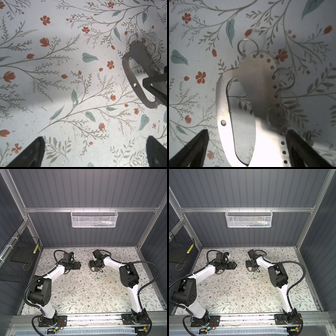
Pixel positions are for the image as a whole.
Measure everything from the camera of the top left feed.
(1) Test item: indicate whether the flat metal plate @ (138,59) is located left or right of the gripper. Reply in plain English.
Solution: Right, judging by the image.
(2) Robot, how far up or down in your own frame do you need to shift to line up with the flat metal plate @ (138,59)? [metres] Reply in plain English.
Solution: Move 0.011m up.
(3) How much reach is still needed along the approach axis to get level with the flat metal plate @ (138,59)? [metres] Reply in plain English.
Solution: About 0.176m, forward only.
